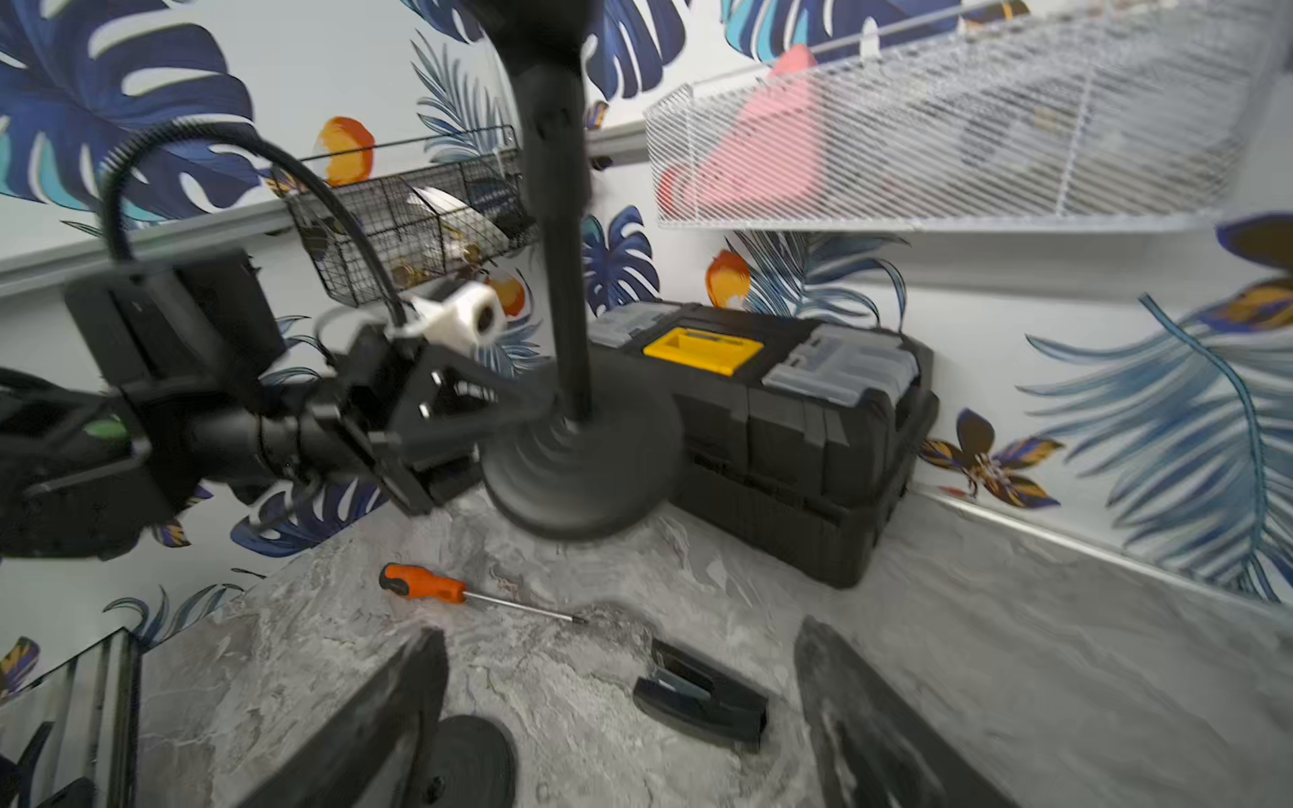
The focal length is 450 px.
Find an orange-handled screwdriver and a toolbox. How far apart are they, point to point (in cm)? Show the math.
Orange-handled screwdriver: at (406, 579), depth ≈ 51.0 cm
Toolbox: at (805, 399), depth ≈ 38.9 cm
Offset in the image plane ≈ 44.5 cm
Depth offset = 51.0 − 38.9 = 12.1 cm
Distance = √(offset in the image plane² + depth offset²) = √(44.5² + 12.1²) = 46.1 cm
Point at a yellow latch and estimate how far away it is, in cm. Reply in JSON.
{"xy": [711, 351], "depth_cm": 50.1}
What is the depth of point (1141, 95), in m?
0.25
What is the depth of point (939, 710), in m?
0.34
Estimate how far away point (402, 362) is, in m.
0.24
